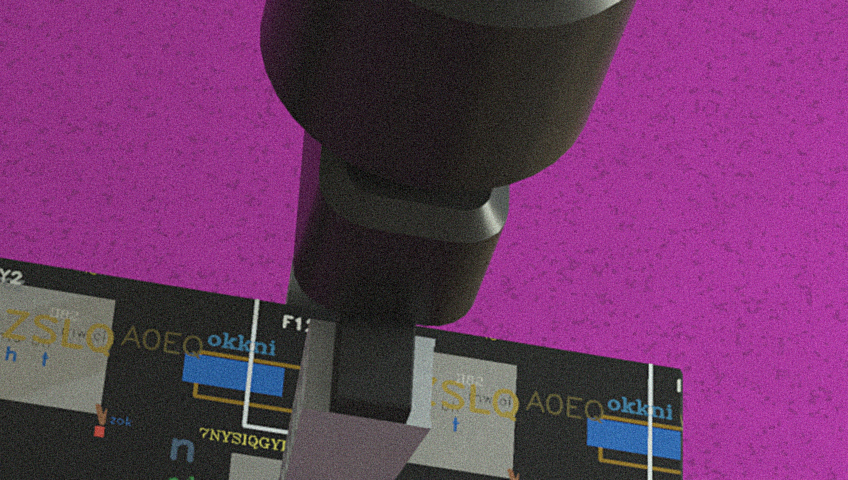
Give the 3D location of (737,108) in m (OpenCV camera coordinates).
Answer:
(0.224, -0.094, 2.028)

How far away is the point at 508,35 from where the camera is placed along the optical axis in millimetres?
484

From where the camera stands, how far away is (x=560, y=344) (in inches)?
75.43

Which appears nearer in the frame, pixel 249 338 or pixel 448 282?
pixel 448 282

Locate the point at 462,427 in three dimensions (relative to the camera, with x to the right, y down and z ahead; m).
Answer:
(0.009, 0.042, 0.636)

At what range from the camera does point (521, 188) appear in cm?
199.1

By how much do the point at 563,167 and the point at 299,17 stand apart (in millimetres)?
1500

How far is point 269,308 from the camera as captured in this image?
64.3cm

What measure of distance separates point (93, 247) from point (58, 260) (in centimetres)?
2.6

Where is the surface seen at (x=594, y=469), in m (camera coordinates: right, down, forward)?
(0.038, 0.052, 0.638)

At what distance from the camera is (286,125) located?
6.647ft

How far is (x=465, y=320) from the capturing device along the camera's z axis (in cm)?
192.8

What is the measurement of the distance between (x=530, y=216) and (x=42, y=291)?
1.354m

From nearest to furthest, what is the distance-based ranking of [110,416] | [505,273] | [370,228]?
[370,228] → [110,416] → [505,273]

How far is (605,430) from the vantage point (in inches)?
25.36

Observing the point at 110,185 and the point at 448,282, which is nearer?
the point at 448,282

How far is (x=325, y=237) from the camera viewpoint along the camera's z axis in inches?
20.65

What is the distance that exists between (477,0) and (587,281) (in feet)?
4.821

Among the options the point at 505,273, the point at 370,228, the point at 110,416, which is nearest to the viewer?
the point at 370,228

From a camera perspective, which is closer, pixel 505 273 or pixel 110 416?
pixel 110 416

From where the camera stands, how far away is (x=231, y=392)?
2.062 ft

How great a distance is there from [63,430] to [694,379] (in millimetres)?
1311

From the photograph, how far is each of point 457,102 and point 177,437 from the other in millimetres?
151
